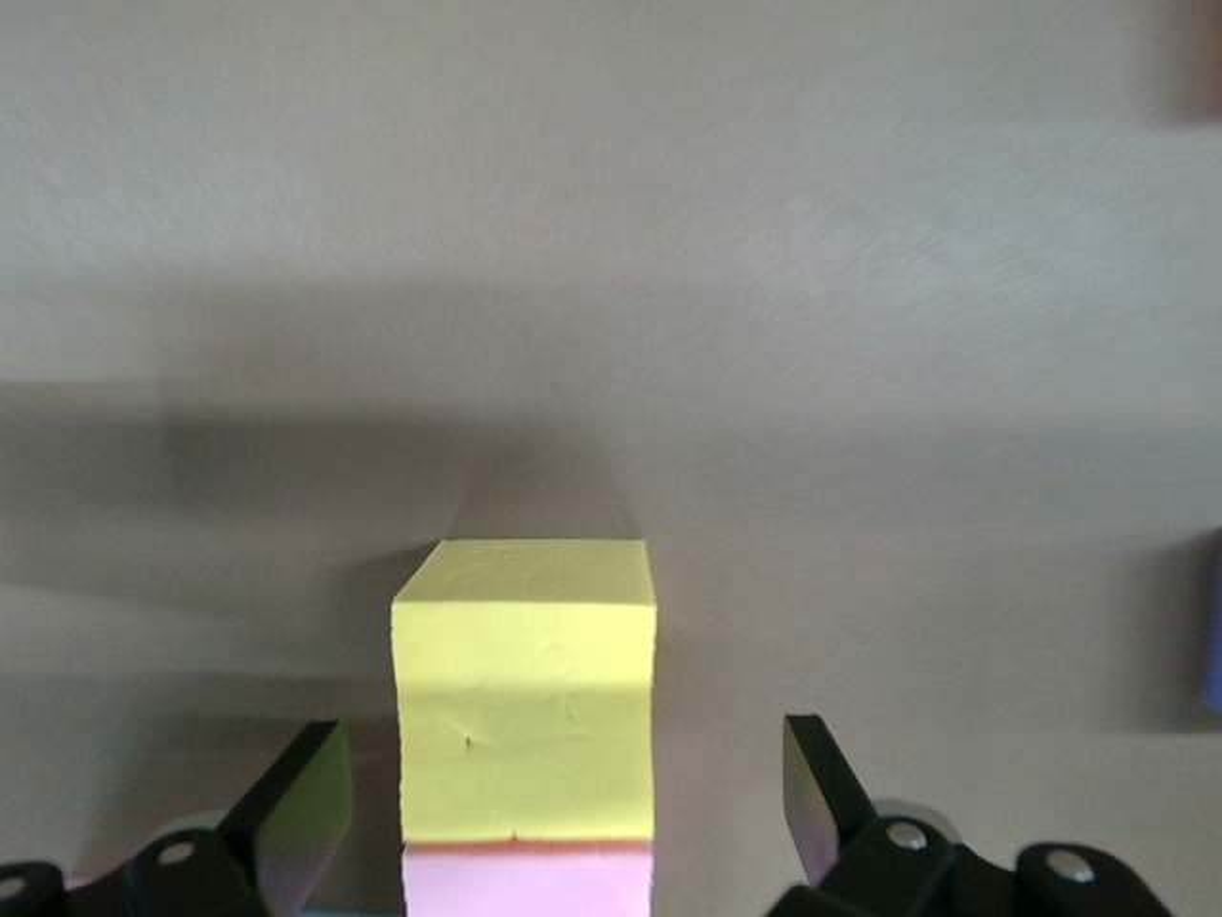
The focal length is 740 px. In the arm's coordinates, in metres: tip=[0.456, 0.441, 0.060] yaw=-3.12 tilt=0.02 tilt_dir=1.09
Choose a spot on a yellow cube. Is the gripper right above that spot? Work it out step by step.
Yellow cube: at (526, 715)
Where the gripper would land: (568, 716)
Offset right in the image ≈ -0.010 m
Offset up in the image ≈ 0.001 m
Image right, in the arm's axes = (cos(yaw), sin(yaw)) = (cos(-3.12), sin(-3.12)) = (-1.000, -0.022)
Image up, in the arm's axes = (-sin(yaw), cos(yaw)) = (0.022, -1.000)
Move = offset right · image right + offset up · image up = -0.010 · (-1.000, -0.022) + 0.001 · (0.022, -1.000) = (0.010, -0.001) m
New position = tip + move = (0.456, 0.441) + (0.010, -0.001) = (0.466, 0.440) m
Distance to move = √(0.010² + (-0.001)²) = 0.010 m
Lined up (within 0.02 m)? 0.010 < 0.02, so yes
